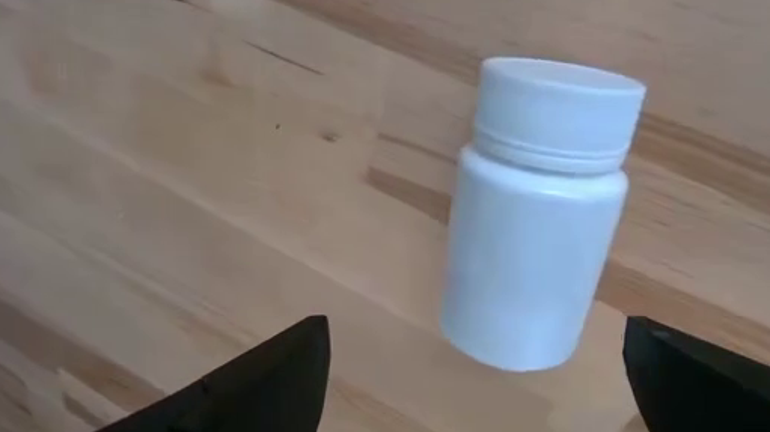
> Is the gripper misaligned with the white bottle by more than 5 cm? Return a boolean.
false
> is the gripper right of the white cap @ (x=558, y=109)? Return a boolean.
false
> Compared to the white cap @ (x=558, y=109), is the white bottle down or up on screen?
down
